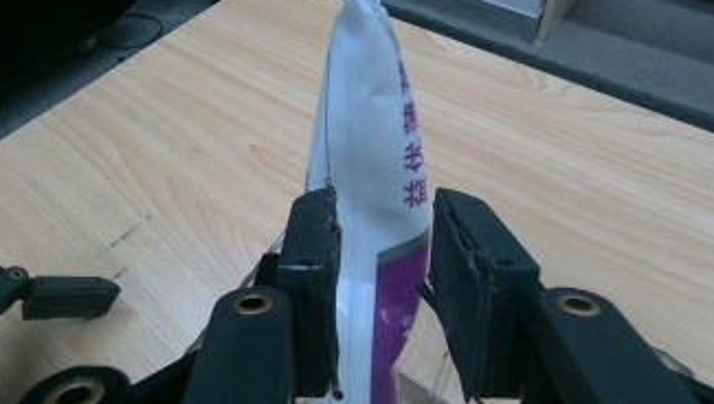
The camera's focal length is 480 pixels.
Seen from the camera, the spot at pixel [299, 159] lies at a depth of 32 cm.
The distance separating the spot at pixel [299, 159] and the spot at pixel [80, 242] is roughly 14 cm.
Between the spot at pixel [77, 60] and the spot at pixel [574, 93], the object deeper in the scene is the spot at pixel [77, 60].
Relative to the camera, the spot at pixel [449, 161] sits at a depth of 31 cm.
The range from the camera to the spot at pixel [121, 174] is 32 cm.
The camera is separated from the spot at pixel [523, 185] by 30 cm.
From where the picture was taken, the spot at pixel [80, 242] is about 29 cm away.
